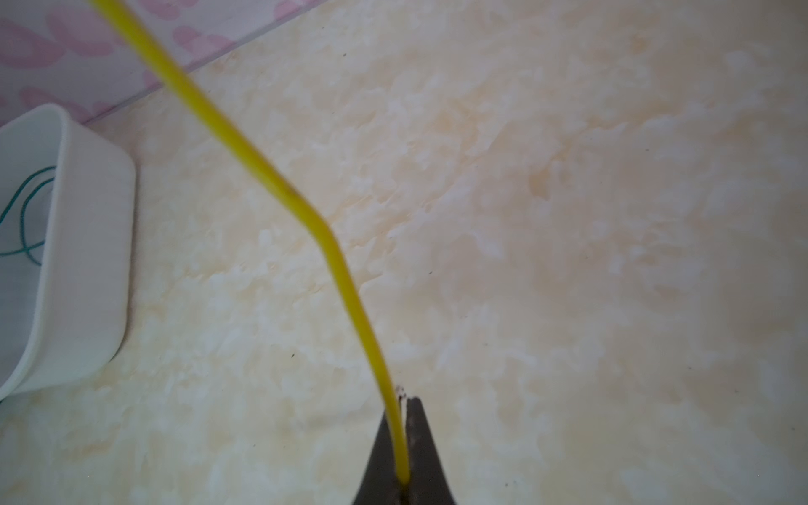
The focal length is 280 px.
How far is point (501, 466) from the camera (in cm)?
16.7
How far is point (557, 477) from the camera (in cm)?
15.9
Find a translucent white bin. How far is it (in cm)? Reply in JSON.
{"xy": [82, 260], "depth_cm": 23.7}
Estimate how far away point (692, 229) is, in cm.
16.6
